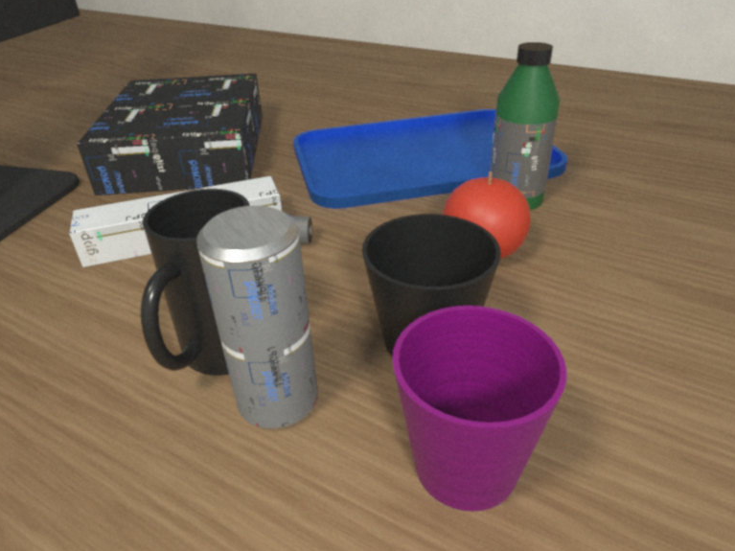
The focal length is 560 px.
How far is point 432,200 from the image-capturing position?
1.929ft

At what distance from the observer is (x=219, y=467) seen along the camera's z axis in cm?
33.3

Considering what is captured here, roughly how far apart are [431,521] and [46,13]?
70.6cm

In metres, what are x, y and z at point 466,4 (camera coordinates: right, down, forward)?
(0.173, -0.476, 0.991)

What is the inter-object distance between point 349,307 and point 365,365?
6.7cm

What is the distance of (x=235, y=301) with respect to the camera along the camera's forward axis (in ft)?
0.95

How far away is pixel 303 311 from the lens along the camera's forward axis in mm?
318

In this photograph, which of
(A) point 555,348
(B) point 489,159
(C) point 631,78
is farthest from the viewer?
(C) point 631,78

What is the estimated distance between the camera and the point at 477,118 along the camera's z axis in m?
0.76

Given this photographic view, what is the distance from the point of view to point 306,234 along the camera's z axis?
51.0cm

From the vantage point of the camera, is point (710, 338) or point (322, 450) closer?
point (322, 450)

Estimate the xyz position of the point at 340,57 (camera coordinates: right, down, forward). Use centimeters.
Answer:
(-5.0, -40.6, 104.6)

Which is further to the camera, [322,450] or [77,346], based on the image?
[77,346]

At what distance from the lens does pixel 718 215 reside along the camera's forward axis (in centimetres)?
54.6

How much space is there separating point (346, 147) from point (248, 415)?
432mm

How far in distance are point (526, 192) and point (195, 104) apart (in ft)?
1.30

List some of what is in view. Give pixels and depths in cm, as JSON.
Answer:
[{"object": "cup", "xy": [475, 385], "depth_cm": 33.4}, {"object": "bottle", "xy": [526, 124], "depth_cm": 51.1}, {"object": "can", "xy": [262, 312], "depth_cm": 29.6}, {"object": "tray", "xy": [400, 158], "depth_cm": 66.8}]

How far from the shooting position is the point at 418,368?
12.34 inches
